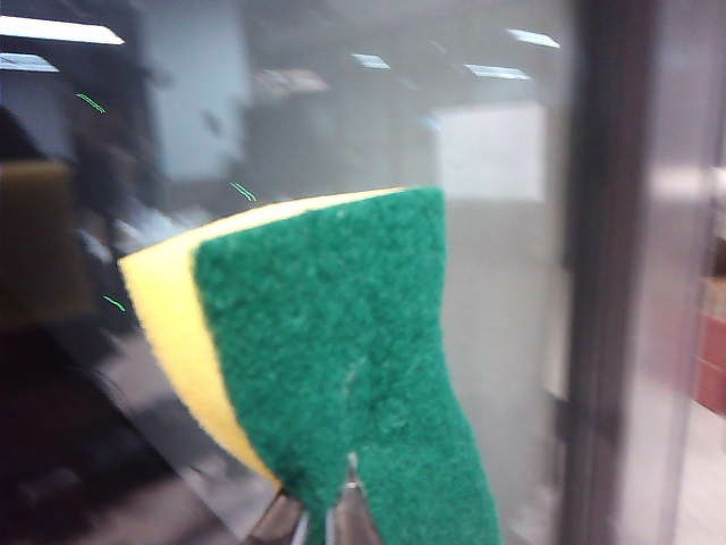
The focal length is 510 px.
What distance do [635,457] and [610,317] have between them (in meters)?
0.207

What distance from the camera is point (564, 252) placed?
620 mm

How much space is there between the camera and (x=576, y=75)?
0.573 metres

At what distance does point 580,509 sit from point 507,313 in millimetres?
272

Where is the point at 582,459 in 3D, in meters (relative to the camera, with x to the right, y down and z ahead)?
(0.268, 0.237, 0.661)

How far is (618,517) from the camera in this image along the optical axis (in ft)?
2.154

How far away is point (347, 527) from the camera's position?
0.078m

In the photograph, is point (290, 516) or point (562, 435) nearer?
point (290, 516)

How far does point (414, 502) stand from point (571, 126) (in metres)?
0.564

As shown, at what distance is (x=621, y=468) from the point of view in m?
0.638

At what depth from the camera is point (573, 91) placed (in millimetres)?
580

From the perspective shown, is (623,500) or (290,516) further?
(623,500)

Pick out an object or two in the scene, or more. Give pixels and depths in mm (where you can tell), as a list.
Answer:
- large dark mirror-like glass pane [500,284]
- grey vertical frame bar [613,273]: 580 mm
- rectangular sponge [330,375]

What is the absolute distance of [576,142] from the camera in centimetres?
58.8

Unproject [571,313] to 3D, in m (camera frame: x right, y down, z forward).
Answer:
(0.241, 0.049, 0.628)

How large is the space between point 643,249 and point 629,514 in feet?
1.178

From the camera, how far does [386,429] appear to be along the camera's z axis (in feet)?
0.375
